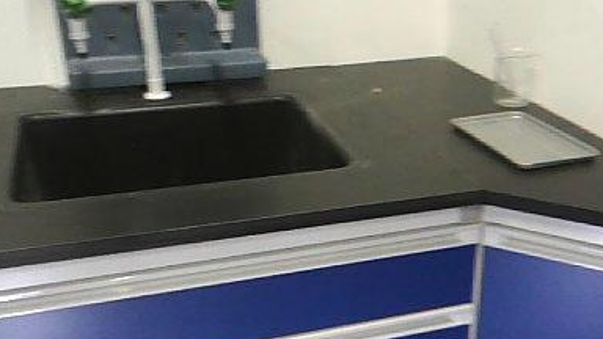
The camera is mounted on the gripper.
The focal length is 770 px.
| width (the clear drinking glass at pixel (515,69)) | 79 millimetres |
